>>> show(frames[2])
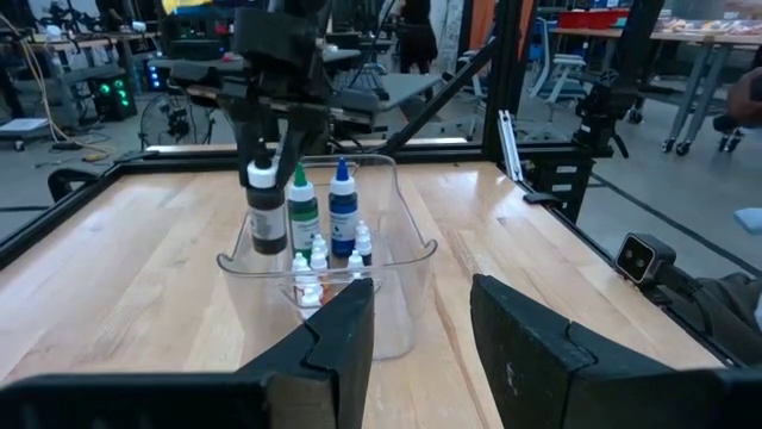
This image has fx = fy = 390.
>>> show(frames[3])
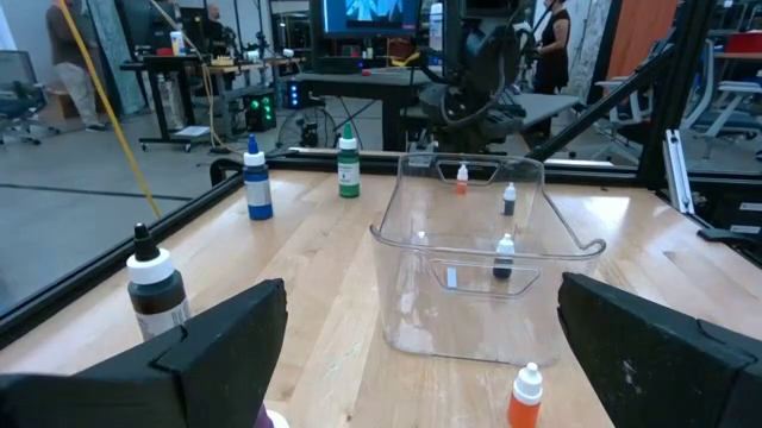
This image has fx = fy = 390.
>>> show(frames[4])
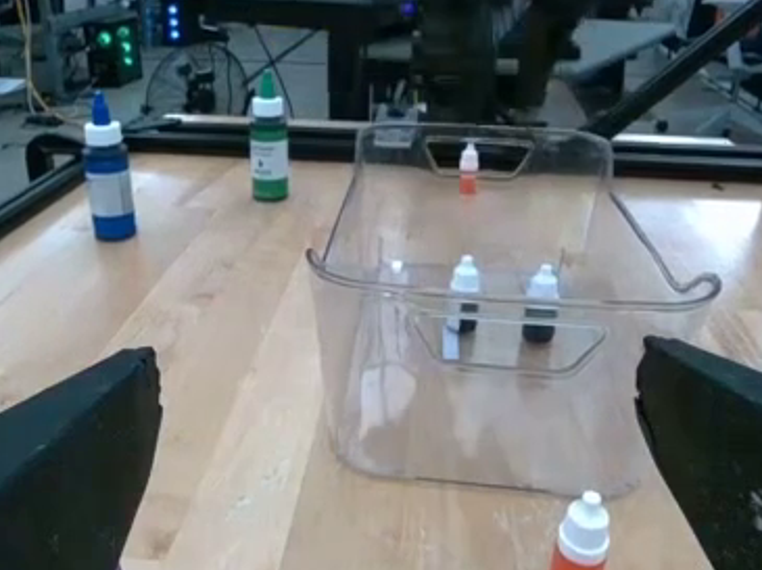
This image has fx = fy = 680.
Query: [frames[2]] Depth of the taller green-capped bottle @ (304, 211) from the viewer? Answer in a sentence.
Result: The depth is 391 mm.
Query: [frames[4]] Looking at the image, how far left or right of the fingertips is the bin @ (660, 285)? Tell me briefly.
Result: 145 mm to the right, roughly.
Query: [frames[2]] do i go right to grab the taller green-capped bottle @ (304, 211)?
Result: no
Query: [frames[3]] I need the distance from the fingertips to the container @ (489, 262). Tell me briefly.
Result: Estimated at 150 mm.
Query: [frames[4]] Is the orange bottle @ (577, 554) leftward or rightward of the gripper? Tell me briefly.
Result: Confirmed: right.
